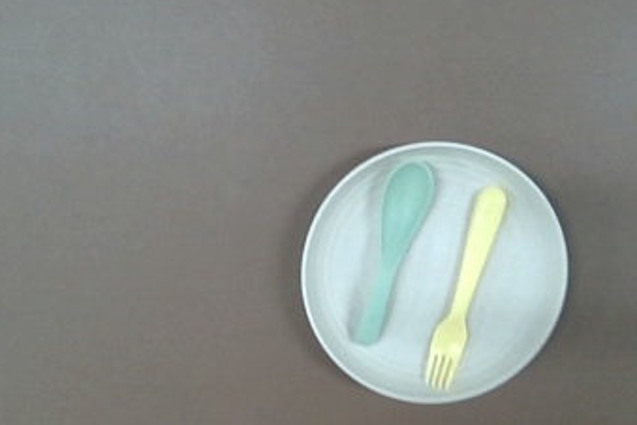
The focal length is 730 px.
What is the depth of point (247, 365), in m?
0.585
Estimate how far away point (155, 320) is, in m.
0.576
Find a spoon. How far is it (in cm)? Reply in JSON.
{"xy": [408, 187], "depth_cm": 54.2}
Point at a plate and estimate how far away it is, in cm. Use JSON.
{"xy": [521, 290], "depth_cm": 56.7}
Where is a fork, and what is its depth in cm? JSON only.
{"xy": [451, 337], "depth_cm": 57.1}
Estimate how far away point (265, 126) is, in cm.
54.5
